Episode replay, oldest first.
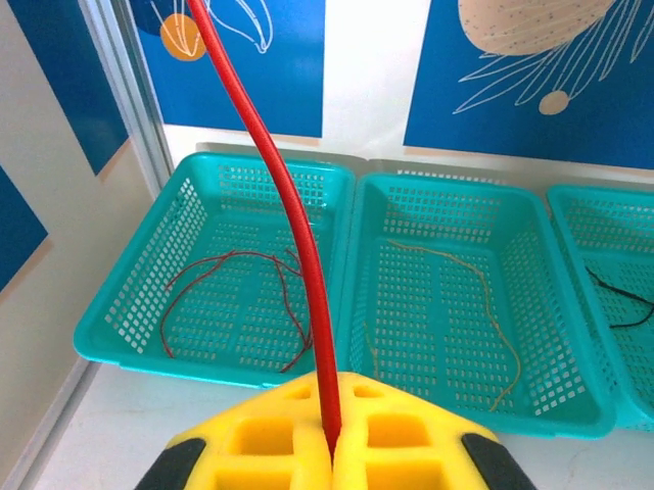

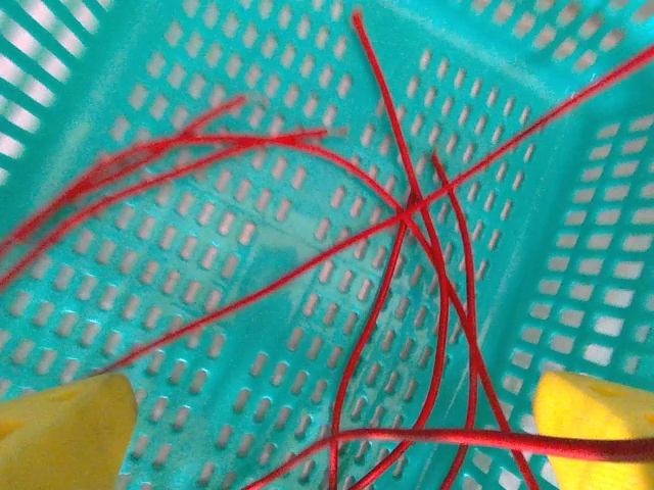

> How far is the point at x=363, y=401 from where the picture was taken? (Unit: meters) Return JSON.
{"result_m": 0.165}
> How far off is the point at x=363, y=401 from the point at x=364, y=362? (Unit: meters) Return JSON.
{"result_m": 0.016}
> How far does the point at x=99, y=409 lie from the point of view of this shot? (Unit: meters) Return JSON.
{"result_m": 0.083}
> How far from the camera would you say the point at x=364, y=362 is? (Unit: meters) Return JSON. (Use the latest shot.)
{"result_m": 0.166}
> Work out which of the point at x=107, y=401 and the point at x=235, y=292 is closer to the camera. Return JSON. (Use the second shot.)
{"result": "point at x=107, y=401"}
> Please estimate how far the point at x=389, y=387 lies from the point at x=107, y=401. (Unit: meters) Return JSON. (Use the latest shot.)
{"result_m": 0.113}
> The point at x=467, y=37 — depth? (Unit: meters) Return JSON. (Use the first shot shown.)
{"result_m": 0.488}
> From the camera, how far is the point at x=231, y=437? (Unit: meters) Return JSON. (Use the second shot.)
{"result_m": 0.156}
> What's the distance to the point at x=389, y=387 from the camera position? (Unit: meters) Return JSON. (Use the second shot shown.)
{"result_m": 0.167}
